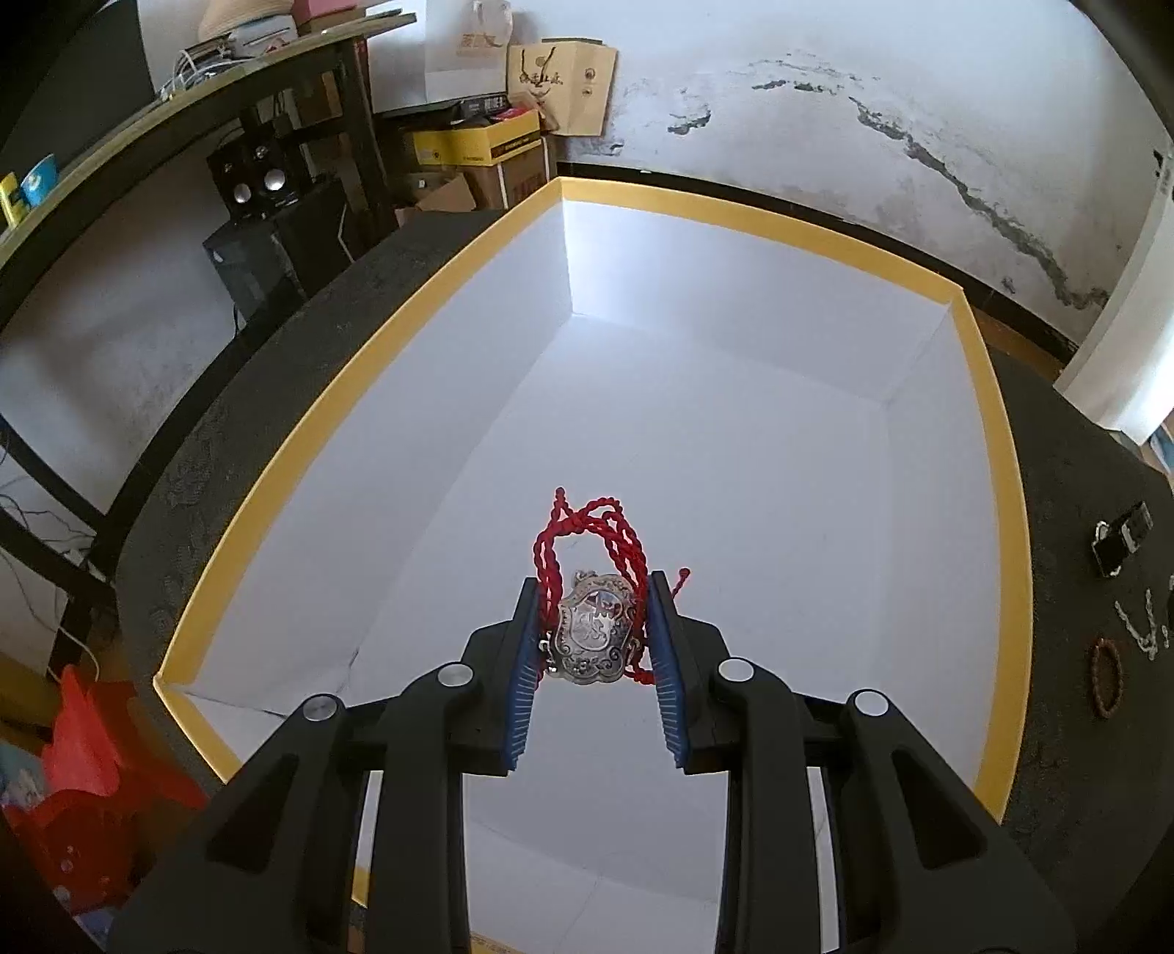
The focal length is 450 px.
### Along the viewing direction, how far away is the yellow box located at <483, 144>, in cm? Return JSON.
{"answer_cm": 88.8}

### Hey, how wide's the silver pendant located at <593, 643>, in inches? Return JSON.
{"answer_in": 0.9}

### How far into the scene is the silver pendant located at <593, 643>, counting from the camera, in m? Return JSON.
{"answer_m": 0.110}

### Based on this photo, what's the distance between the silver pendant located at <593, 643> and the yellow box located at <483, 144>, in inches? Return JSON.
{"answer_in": 47.4}

